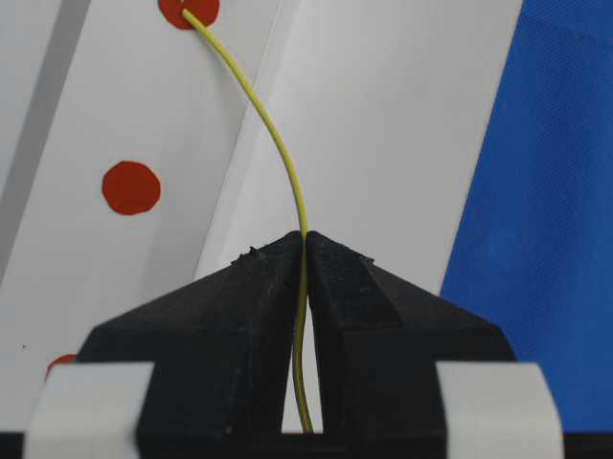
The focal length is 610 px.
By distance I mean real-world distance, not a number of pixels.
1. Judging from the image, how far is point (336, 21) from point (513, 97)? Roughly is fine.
Approximately 7 centimeters.
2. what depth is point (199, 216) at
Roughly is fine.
Approximately 18 centimeters.
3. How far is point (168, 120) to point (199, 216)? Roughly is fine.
Approximately 3 centimeters.
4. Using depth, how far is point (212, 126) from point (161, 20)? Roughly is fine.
Approximately 3 centimeters.
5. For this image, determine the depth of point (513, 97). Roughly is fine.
Approximately 23 centimeters.
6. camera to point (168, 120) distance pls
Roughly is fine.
Approximately 18 centimeters.
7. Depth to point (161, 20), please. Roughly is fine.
Approximately 18 centimeters.
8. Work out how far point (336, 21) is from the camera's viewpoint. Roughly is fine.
Approximately 21 centimeters.
